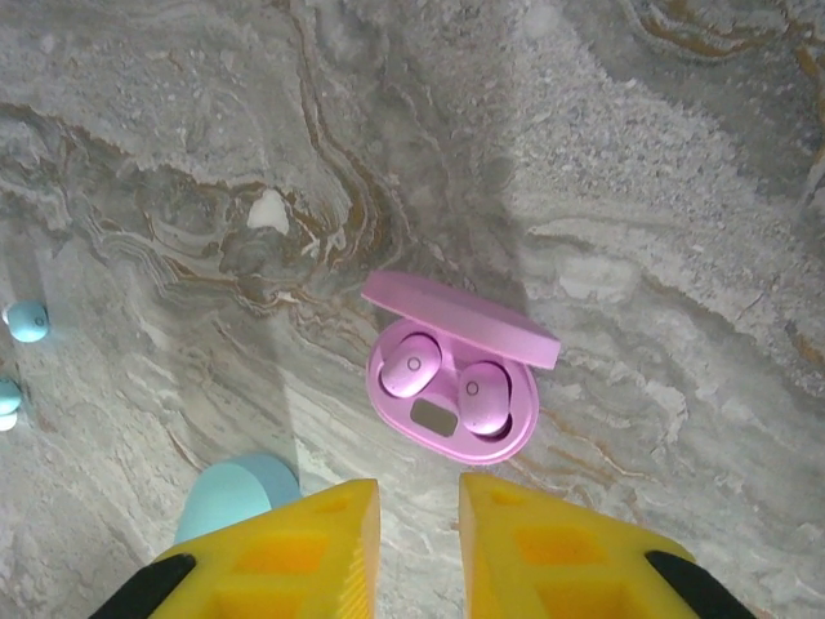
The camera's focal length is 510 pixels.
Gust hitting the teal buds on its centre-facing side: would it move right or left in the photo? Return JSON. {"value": "left"}
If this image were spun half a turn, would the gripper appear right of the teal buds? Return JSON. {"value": "no"}
